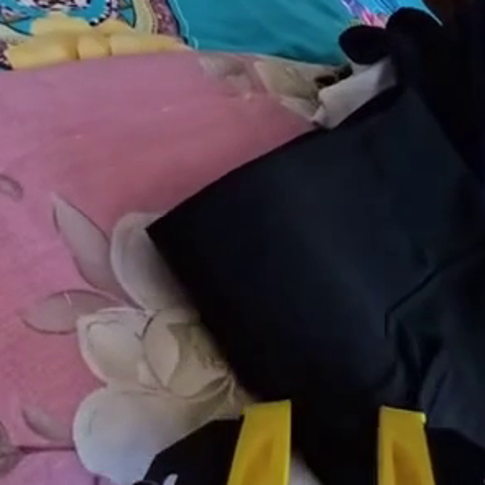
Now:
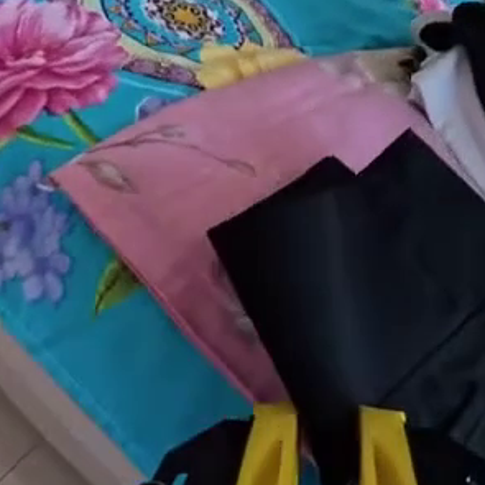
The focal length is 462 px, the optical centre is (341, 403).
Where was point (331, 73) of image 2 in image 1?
[210, 71]
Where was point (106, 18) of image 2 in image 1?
out of view
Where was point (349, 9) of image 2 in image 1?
[273, 10]
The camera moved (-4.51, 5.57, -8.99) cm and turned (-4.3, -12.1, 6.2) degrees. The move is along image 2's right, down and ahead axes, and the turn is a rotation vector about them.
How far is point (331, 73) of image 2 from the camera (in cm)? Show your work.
In image 1: (210, 71)
Lens distortion: too large to triangulate
Depth ≈ 31.4 cm
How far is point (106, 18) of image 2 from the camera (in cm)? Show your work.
In image 1: out of view, so can't triangulate
Depth ≈ 23.1 cm
